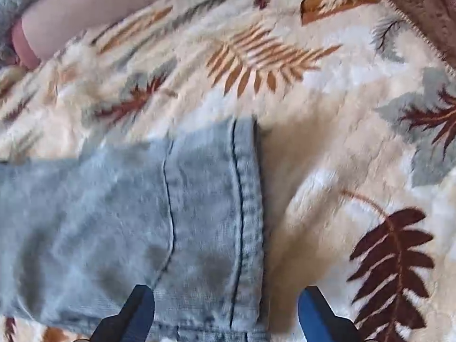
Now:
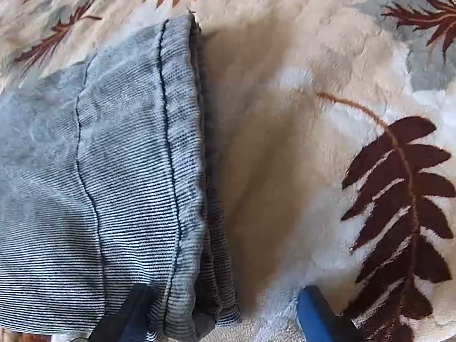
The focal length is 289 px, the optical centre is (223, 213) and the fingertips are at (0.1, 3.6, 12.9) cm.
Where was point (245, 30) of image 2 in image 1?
[294, 130]
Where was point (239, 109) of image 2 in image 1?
[286, 197]
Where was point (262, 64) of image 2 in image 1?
[304, 163]
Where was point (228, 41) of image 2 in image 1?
[280, 138]
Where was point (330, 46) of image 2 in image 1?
[354, 151]
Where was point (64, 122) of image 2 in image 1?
[151, 175]
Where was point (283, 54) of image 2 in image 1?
[319, 156]
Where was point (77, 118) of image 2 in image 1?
[164, 177]
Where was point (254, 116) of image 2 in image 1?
[296, 206]
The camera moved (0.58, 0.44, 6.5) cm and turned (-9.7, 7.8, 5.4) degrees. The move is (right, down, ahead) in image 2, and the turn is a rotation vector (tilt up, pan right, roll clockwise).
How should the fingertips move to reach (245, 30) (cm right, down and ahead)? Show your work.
Match in image 1: (294, 130)
Lens distortion: too large to triangulate
Depth by eye ≈ 15.7 cm
Right of the camera ≈ 1.4 cm
Down from the camera ≈ -11.6 cm
Offset = (right, down, depth) - fingertips = (1.4, -11.6, 15.7) - (0.1, 3.6, 12.9) = (1.3, -15.2, 2.8) cm
Between the fingers? no
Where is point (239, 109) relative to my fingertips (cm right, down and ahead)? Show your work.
Match in image 1: (286, 197)
Lens distortion: too large to triangulate
Depth by eye ≈ 13.8 cm
Right of the camera ≈ 0.8 cm
Down from the camera ≈ -5.2 cm
Offset = (right, down, depth) - fingertips = (0.8, -5.2, 13.8) - (0.1, 3.6, 12.9) = (0.7, -8.8, 0.9) cm
Between the fingers? no
